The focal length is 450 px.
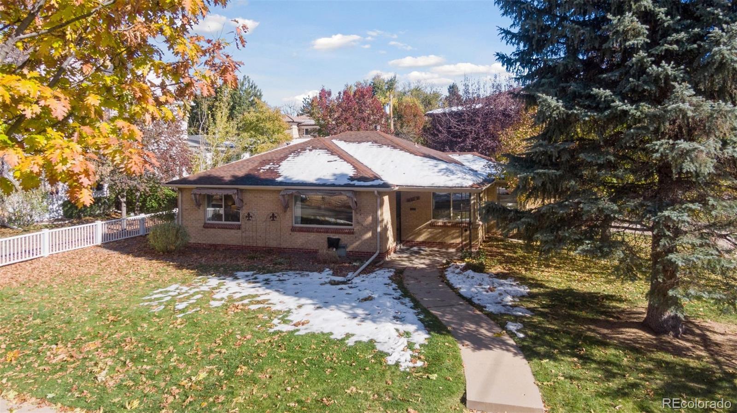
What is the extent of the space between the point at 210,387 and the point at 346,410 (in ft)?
6.42

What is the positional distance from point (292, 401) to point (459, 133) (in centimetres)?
2725

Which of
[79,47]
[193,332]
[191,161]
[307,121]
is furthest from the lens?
[307,121]

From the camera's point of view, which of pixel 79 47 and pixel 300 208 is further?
pixel 300 208

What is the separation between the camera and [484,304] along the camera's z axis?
9.68 metres

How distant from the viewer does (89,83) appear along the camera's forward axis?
673 centimetres

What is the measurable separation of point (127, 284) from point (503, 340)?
9.51m

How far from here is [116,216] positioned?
83.9 feet

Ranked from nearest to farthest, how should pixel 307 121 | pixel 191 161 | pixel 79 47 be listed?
pixel 79 47, pixel 191 161, pixel 307 121

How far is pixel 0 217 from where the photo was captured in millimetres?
21422

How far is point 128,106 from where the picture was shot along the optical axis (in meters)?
7.53

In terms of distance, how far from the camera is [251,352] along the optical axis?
7094 millimetres

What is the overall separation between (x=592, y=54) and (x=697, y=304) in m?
5.93

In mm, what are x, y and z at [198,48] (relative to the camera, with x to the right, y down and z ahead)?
(-2707, -2531, 7160)

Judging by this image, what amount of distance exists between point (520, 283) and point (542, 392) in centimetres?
583

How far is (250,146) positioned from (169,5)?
26000mm

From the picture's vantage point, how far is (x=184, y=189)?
54.4 ft

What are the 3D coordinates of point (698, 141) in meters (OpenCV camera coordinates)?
(5.06, -1.00, 6.87)

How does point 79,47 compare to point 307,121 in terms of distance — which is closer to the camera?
point 79,47

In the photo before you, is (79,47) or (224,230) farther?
(224,230)

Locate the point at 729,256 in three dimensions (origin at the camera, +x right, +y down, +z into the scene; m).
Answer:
(5.67, 0.79, 7.05)

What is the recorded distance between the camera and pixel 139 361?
690cm

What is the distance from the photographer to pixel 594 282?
11.8 m
